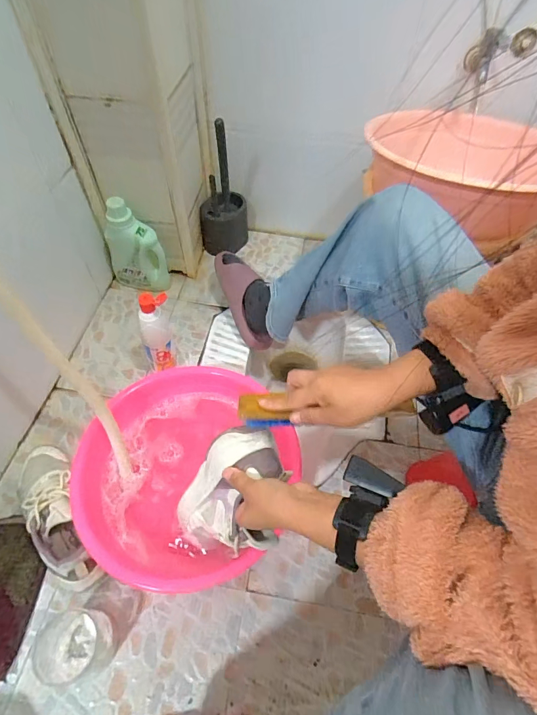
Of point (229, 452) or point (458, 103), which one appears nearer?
point (229, 452)

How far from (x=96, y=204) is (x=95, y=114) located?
19.1 centimetres

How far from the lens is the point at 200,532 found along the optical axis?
1.809 ft

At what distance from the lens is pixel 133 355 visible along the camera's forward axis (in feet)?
2.839

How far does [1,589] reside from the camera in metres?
0.558

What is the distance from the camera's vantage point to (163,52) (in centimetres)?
76.6

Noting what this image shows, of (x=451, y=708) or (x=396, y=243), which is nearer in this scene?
(x=451, y=708)

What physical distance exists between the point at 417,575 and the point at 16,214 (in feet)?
3.201

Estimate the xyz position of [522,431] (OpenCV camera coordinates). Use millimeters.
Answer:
(198, 58, 293)

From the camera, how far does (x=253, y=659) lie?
561mm

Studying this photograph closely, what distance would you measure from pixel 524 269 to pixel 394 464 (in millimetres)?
499

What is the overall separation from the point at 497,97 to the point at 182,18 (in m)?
0.635

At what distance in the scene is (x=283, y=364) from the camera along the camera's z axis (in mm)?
1101

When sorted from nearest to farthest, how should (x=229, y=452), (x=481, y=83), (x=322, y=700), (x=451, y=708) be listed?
(x=451, y=708) < (x=229, y=452) < (x=322, y=700) < (x=481, y=83)

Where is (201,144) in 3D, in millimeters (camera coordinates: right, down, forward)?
(-172, -544, 959)

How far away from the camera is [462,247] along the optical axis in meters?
0.531

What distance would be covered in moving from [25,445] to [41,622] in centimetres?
31.0

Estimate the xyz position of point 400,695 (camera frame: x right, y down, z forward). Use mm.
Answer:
(91, 233, 258)

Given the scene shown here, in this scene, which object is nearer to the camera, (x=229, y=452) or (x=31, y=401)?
(x=229, y=452)

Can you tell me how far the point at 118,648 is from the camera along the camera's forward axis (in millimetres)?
560

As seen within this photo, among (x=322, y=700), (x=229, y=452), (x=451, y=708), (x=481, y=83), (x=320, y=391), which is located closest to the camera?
(x=451, y=708)

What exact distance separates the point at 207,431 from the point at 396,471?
1.251ft

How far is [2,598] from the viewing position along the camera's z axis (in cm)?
55.1
